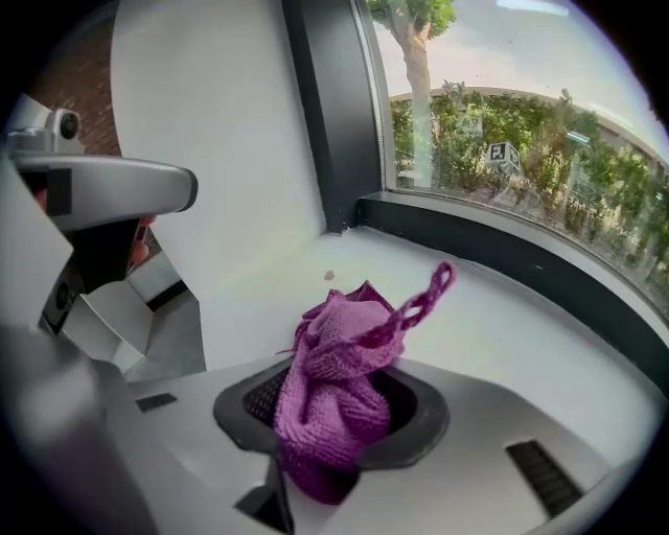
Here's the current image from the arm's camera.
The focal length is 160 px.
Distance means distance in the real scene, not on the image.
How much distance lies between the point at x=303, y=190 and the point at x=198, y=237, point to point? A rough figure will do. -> Just about 166 millimeters.
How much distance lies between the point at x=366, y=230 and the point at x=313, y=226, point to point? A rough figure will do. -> Just about 93 millimeters.
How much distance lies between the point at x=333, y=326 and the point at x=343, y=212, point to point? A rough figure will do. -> Just about 214 millimeters.
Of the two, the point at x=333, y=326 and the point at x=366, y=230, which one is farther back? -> The point at x=366, y=230 lies farther out.
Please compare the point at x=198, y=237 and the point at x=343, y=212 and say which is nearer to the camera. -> The nearer one is the point at x=198, y=237.
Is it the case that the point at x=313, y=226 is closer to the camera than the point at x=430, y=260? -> Nope.
